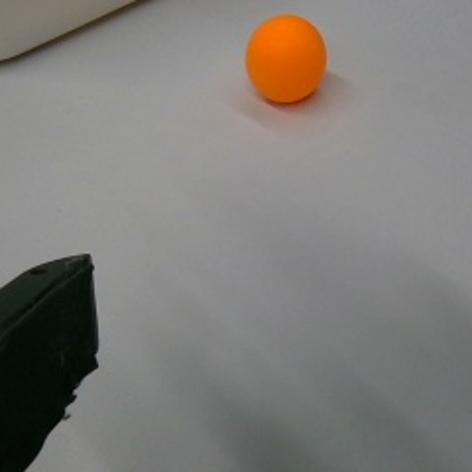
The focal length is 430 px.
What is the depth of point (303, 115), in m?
0.215
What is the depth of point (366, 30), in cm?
26.0
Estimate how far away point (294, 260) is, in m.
0.163
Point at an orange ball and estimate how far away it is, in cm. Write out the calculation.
Pixel: (286, 46)
Edges: (246, 59), (325, 59)
Apparent span = 325 - 246 = 79 px
Actual span ≈ 3.8 cm
Depth = focal length × actual span / apparent span = 430 × 3.8 / 79 = 20.7 cm
